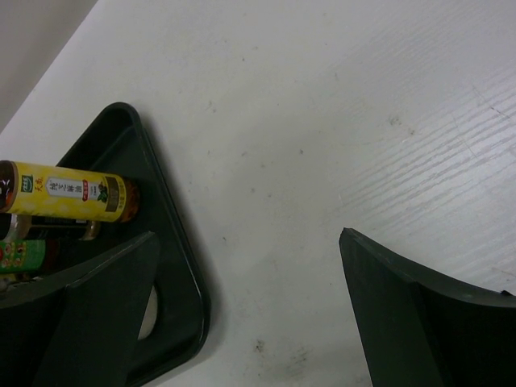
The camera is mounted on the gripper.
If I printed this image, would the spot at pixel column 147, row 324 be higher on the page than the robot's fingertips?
No.
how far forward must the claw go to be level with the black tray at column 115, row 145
The black tray lies ahead of the gripper tips, along the gripper axis, by 17.1 cm.
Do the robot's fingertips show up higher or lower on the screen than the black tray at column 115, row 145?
In the camera image, the robot's fingertips appear lower than the black tray at column 115, row 145.
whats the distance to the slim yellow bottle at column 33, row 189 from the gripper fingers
Distance from the fingertips to the slim yellow bottle: 17.2 cm.
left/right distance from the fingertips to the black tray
I need to move sideways to line up with the black tray, and the move is 14.3 cm to the left.
